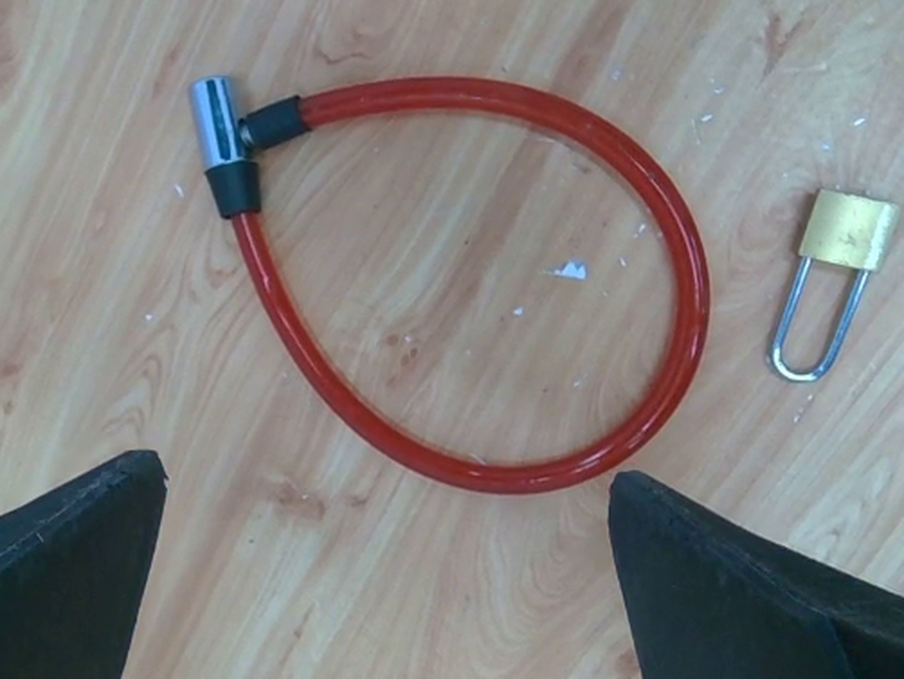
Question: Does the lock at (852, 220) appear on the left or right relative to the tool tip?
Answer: Right.

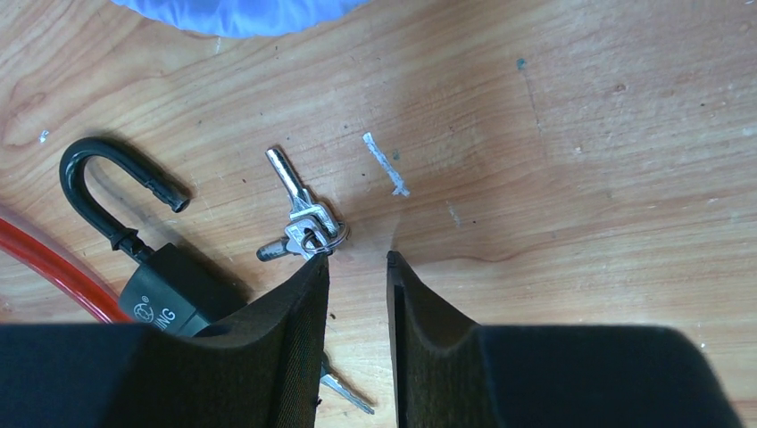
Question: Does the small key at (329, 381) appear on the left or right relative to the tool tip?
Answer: Left.

